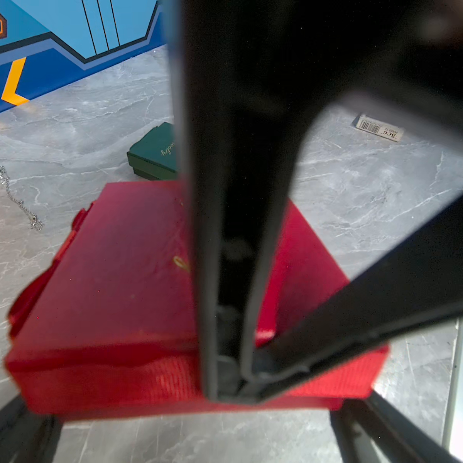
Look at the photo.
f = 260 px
> How far forward of the tool tip is the green box at (154,154), along the tool axis (cm)?
27.5cm
> I need to center on the green box at (154,154). Shift left or right?
left
> Compute the up-down displacement of the green box at (154,154) from the gripper's pointing axis in the gripper's frame. (Unit: cm)
1.5cm up
